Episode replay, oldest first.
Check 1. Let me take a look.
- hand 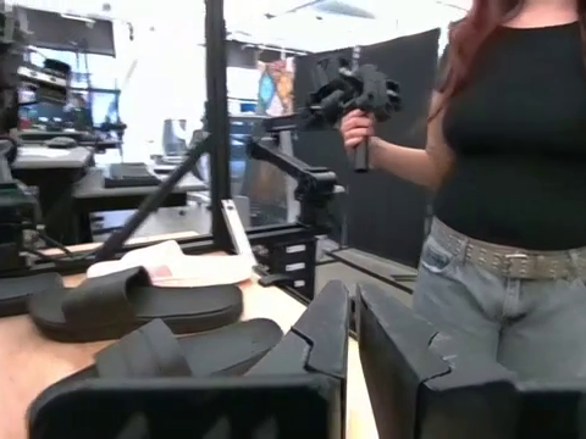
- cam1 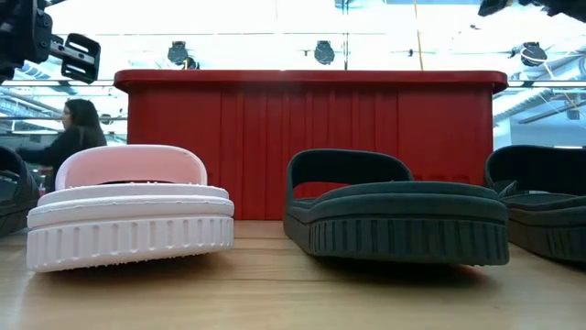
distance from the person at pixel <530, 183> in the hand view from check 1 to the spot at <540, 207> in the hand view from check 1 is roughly 4 centimetres
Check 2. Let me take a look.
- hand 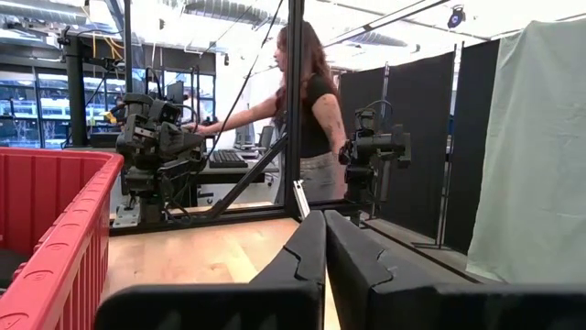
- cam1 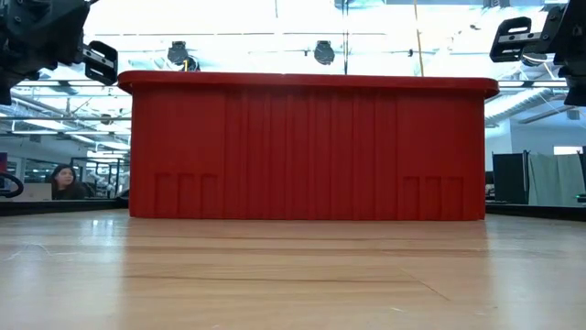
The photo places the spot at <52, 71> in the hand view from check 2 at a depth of 401 centimetres.
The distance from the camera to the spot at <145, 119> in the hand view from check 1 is 403 centimetres.
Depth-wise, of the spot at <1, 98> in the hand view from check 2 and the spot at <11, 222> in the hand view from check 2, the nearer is the spot at <11, 222> in the hand view from check 2.
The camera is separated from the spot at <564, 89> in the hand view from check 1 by 52 centimetres.
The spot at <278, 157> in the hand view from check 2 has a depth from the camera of 90 centimetres.
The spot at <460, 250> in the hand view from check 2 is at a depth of 222 centimetres.
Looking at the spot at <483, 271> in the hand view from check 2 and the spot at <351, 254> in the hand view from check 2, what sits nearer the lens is the spot at <351, 254> in the hand view from check 2.
